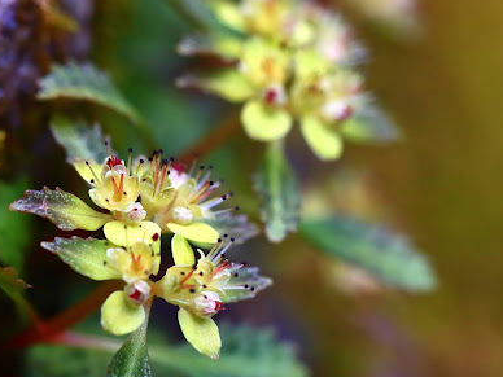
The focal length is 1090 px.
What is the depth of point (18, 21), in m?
0.081
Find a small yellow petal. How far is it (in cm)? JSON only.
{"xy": [265, 121], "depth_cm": 8.0}
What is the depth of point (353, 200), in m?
0.111
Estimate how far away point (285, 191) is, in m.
0.082
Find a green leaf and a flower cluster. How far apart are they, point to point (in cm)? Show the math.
Green leaf: pixel (241, 368), depth: about 8.5 cm
Flower cluster: pixel (140, 237), depth: about 6.8 cm
Difference across the image: about 1.2 cm
Depth difference = 8.5 - 6.8 = 1.7 cm
Straight-line distance = sqrt(difference across the image^2 + depth difference^2) = sqrt(1.2^2 + 1.7^2) = 2.1 cm
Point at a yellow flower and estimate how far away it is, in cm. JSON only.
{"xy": [291, 70], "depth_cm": 8.3}
